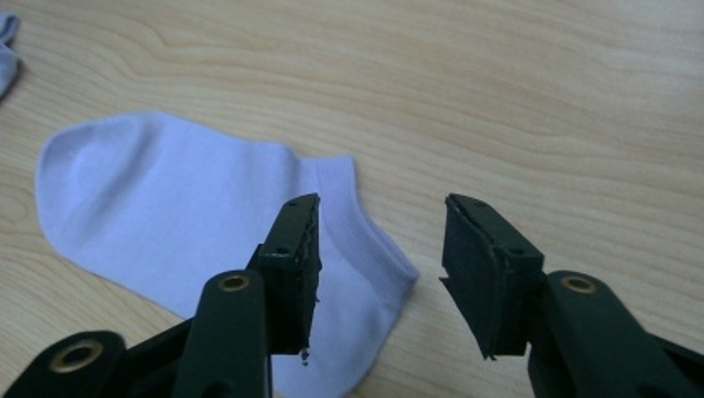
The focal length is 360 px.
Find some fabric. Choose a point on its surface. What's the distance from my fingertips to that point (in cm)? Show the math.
Where the fingertips would meet: at (379, 226), depth ≈ 11.2 cm
Fabric: at (161, 193), depth ≈ 16.5 cm
Ahead = object depth - fingertip depth = 16.5 - 11.2 = 5.3 cm
Right of the fingertips ≈ -9.6 cm
Down from the fingertips ≈ -1.1 cm
Total distance = √(ahead² + right² + down²) = √(5.3² + (-9.6)² + (-1.1)²) = 11.0 cm
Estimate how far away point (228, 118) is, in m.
0.182
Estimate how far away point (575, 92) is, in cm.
16.7
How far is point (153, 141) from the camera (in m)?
0.177
